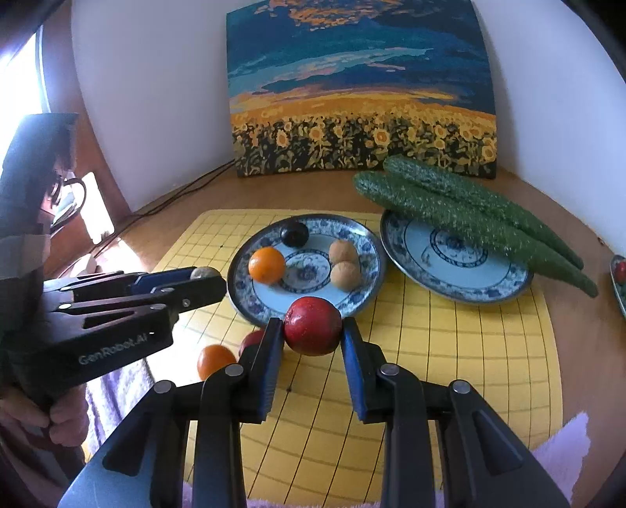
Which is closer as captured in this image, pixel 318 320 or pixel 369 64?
pixel 318 320

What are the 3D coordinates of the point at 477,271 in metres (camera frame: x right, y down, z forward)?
(0.157, 0.009, 0.192)

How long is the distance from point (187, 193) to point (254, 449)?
48.2 cm

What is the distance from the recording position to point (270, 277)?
20.8cm

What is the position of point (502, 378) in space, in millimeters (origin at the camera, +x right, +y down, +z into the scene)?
(143, 88, 124)

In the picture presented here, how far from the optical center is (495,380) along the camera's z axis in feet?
0.411

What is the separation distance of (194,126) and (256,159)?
190 mm

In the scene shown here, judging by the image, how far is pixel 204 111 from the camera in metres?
0.410

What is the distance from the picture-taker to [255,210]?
33.1cm

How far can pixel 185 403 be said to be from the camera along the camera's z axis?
0.061 metres

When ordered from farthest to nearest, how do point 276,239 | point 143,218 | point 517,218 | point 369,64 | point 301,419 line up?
point 143,218, point 369,64, point 276,239, point 517,218, point 301,419

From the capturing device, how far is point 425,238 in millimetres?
234

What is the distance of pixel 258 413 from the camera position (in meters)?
0.061

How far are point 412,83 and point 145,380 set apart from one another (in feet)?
1.725

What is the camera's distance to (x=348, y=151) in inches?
14.73

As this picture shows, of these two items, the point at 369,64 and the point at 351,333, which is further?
the point at 369,64

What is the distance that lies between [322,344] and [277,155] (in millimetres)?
383

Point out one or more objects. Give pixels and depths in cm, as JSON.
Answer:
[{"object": "red fruit", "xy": [313, 325], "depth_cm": 10.4}]
